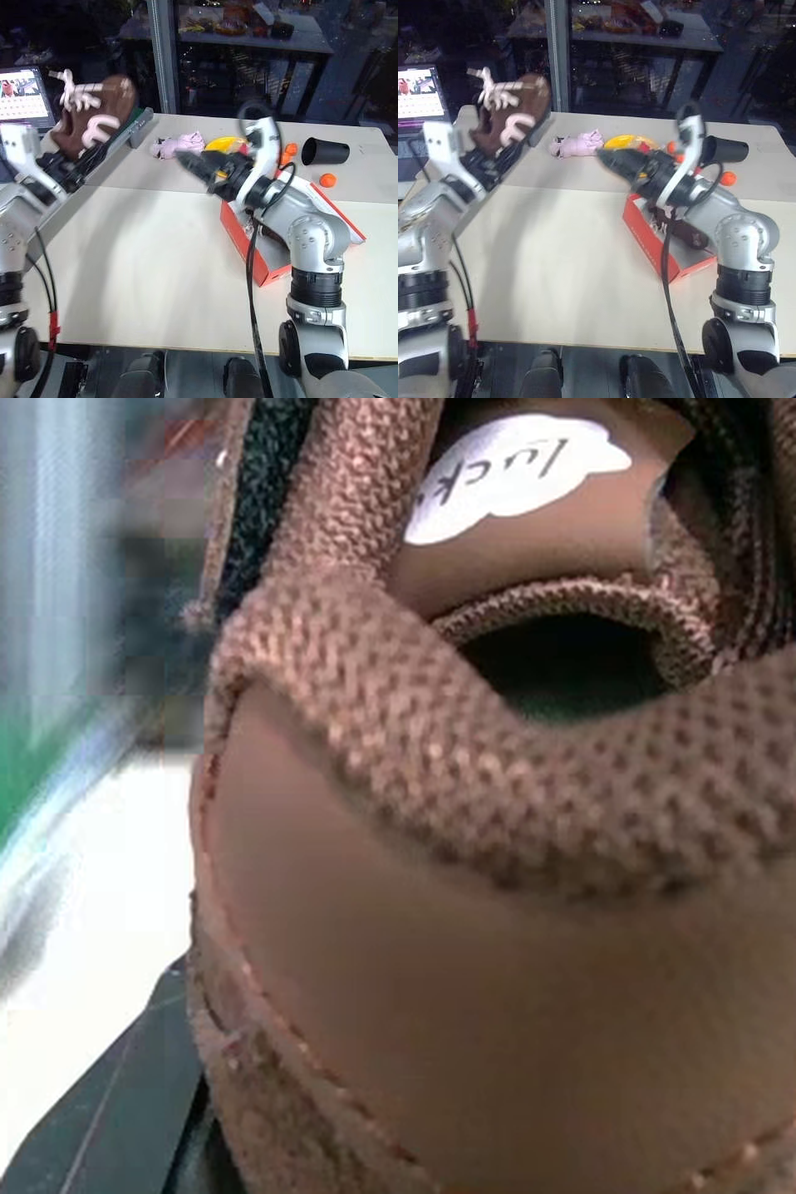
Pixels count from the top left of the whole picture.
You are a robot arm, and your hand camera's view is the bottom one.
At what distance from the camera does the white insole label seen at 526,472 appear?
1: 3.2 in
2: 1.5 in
1
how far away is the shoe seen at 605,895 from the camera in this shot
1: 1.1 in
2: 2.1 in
2
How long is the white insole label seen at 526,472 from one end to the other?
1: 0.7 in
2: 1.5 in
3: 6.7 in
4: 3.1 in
1
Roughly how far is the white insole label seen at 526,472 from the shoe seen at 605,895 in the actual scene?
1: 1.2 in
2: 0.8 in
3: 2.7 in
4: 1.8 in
4
